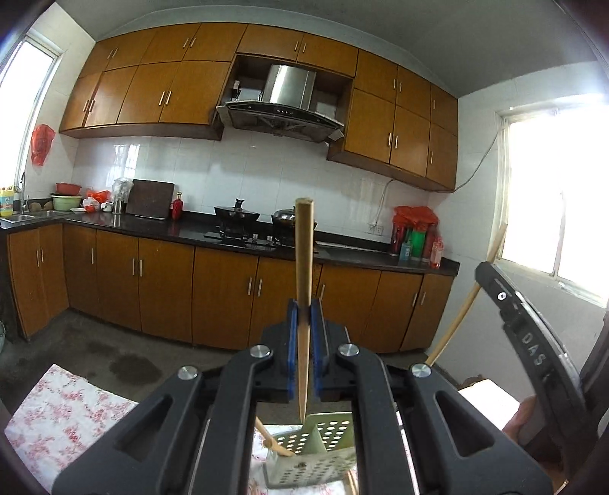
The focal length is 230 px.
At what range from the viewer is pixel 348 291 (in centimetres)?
145.9

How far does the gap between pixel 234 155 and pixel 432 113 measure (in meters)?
1.738

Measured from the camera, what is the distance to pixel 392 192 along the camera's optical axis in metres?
2.011

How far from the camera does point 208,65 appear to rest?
1.180 m

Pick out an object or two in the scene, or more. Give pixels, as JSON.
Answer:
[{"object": "pale green perforated plastic holder", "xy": [324, 453]}, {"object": "floral-clothed table", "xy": [65, 411]}]

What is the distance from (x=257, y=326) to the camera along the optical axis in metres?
1.391

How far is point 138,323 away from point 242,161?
1.440 m

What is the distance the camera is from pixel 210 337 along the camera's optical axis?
1348 millimetres

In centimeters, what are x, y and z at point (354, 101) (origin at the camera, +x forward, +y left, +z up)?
(143.2, -37.1, 106.9)

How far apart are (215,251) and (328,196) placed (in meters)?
1.062

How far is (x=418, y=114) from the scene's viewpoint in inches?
60.65

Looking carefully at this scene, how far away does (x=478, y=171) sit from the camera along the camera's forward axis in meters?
1.457

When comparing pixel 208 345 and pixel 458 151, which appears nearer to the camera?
pixel 208 345

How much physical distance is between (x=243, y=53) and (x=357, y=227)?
1720 mm

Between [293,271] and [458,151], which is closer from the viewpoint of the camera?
[293,271]

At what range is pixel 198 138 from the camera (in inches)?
62.98

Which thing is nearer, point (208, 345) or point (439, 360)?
point (208, 345)

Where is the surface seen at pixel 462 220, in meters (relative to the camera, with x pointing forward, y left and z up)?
(1.636, -1.343, 0.236)
